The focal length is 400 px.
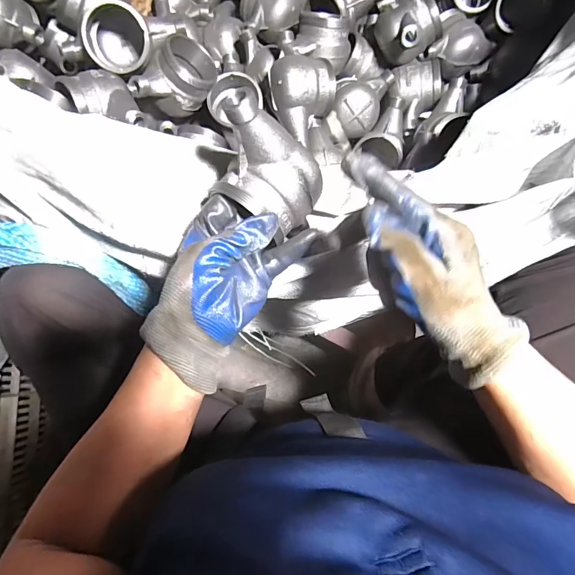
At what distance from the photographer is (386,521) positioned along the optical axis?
7.99 inches

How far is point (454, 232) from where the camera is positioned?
25.9 cm

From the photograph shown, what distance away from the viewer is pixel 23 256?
37.4 centimetres

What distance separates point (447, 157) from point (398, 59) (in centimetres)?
24.7

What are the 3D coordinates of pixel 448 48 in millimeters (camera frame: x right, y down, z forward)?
(258, -385, 660)

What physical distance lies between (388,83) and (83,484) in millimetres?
628

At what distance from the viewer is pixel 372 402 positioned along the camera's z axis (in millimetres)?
595

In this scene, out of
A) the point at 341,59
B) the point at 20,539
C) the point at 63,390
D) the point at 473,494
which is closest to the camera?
the point at 473,494

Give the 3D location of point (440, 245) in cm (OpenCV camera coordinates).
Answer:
(9.7, -2.7, 25.9)

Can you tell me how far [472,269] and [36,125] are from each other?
16.00 inches

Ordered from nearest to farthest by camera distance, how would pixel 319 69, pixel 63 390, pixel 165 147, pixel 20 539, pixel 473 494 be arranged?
pixel 473 494
pixel 20 539
pixel 63 390
pixel 165 147
pixel 319 69

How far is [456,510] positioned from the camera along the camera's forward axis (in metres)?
0.221

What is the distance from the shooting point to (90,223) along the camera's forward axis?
369 mm

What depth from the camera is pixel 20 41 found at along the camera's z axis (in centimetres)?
50.7

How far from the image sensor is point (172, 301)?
29.0 centimetres

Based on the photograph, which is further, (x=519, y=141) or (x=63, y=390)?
(x=519, y=141)

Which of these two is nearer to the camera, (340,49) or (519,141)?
(519,141)

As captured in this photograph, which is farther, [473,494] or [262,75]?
[262,75]

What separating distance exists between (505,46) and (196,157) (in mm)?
593

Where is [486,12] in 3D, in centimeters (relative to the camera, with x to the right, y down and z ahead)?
(32.4, -45.0, 67.2)

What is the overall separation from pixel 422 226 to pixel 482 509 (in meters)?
0.168

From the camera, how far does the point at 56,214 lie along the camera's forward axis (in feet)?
1.284

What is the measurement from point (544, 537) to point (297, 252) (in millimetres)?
243
